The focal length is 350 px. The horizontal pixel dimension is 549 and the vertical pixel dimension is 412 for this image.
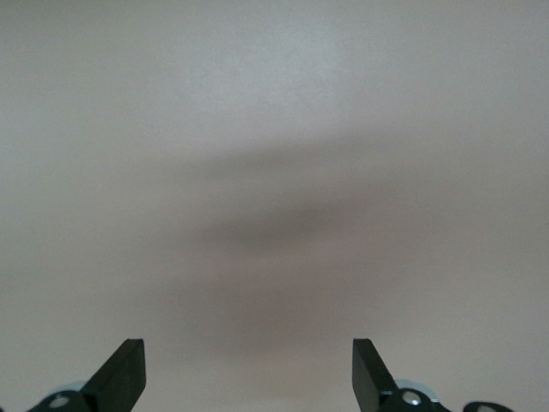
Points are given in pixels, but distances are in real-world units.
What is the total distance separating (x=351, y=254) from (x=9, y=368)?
0.53 metres

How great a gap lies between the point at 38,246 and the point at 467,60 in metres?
0.59

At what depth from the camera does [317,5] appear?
402 millimetres

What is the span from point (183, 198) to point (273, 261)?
0.480 ft

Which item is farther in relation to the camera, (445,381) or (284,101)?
(445,381)

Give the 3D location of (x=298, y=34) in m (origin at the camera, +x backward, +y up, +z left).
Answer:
(-0.408, 0.198, -0.028)

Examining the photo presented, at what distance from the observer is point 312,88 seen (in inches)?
16.57

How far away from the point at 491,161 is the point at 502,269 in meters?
0.16

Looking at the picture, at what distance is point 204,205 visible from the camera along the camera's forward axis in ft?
1.51

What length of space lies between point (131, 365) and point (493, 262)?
500mm

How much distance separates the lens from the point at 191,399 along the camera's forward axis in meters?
0.53

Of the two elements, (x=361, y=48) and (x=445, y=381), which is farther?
(x=445, y=381)

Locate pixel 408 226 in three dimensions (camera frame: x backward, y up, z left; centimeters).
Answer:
(-47.2, -2.8, -17.8)

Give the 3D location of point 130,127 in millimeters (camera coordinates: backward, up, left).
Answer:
(-426, 95, 174)

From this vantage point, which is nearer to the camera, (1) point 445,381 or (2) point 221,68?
(2) point 221,68

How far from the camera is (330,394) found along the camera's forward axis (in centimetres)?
53.3

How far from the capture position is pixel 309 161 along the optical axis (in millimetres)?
446

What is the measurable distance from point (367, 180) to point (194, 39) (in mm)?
268

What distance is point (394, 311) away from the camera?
502 millimetres

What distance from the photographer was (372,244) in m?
0.48

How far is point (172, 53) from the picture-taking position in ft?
1.34
